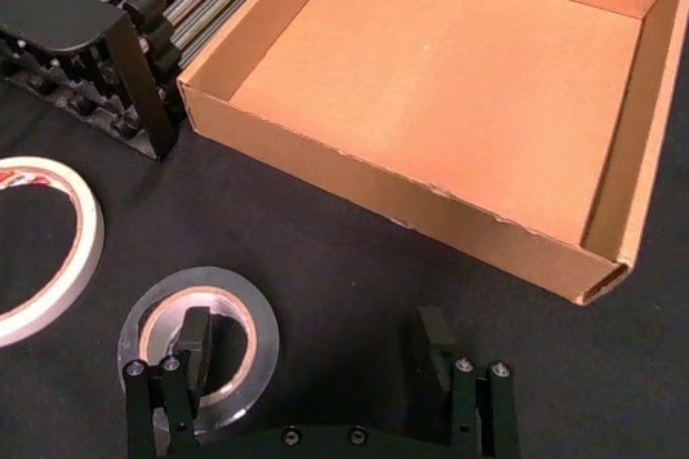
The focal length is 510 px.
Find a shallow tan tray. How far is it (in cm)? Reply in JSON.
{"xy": [448, 67], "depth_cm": 28.7}
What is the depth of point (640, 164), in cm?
19.9
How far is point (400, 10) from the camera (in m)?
0.32
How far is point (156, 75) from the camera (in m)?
0.24
